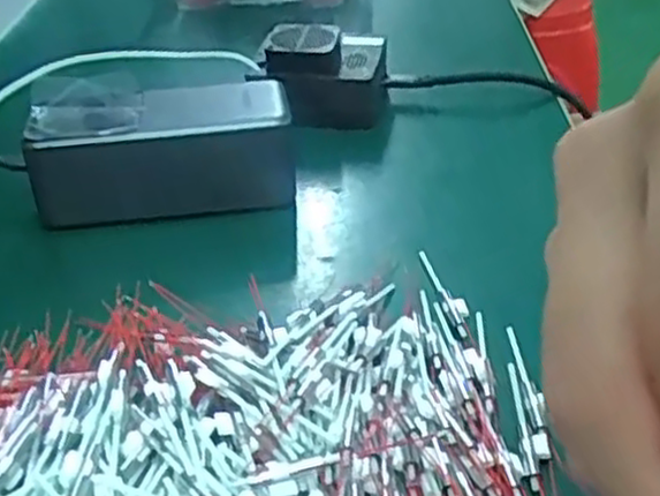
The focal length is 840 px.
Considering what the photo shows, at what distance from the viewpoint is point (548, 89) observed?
1.768ft

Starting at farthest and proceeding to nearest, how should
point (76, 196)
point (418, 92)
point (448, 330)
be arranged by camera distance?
point (418, 92)
point (76, 196)
point (448, 330)

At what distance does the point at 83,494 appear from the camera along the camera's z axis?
0.834 feet

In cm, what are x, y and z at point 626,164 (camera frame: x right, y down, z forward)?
(4.5, -1.3, 13.0)

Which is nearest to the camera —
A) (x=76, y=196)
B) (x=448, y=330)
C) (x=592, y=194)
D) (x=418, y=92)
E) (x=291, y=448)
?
(x=592, y=194)

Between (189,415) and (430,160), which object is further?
(430,160)

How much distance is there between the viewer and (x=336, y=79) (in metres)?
0.491

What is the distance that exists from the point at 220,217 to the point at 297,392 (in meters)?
0.162

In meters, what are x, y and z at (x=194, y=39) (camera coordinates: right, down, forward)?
(-0.105, -0.161, 0.651)

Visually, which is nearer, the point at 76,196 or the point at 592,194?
the point at 592,194

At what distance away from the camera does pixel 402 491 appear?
10.57 inches

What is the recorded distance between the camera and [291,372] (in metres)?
0.296

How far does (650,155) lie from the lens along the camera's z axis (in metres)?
0.125

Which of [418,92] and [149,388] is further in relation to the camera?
[418,92]

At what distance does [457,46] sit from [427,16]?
0.094m

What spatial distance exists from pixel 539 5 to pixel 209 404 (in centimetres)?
116.5

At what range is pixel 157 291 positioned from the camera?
1.058 feet

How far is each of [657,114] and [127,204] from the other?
0.330 meters

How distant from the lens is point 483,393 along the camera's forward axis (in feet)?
1.039

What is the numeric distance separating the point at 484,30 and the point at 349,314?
0.950 m

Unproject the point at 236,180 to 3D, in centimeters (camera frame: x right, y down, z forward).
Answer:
(-4.6, -3.4, 41.9)

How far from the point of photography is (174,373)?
281mm

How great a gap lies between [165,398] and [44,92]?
21.2 centimetres
